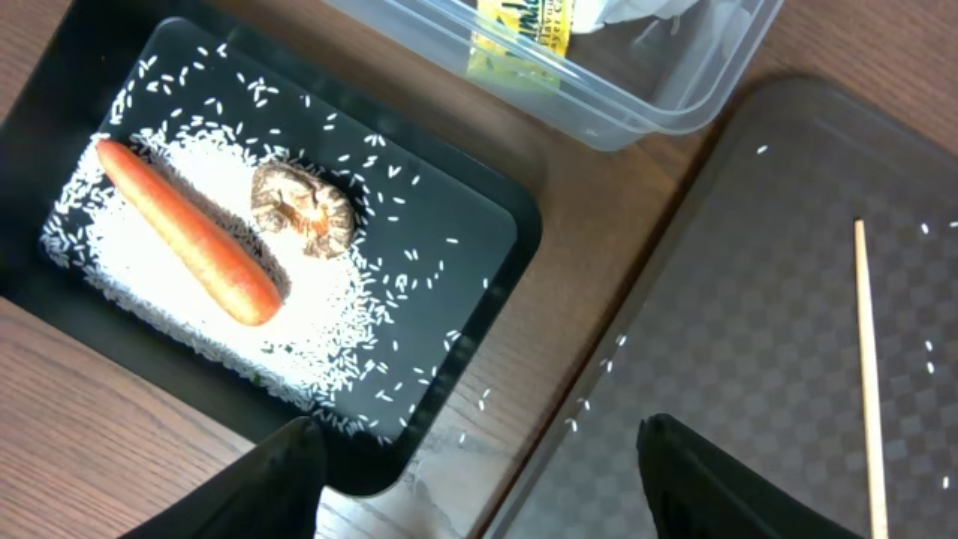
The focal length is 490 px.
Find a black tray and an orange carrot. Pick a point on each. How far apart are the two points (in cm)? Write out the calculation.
Black tray: at (101, 39), depth ≈ 26.8 cm
Orange carrot: at (234, 279), depth ≈ 26.2 cm
Difference across the image ≈ 15.5 cm
Depth difference = 26.8 - 26.2 = 0.6 cm
Total distance = sqrt(difference across the image^2 + depth difference^2) = sqrt(15.5^2 + 0.6^2) = 15.5 cm
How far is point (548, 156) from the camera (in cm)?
29.2
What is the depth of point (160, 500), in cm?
30.0
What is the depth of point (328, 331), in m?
0.290
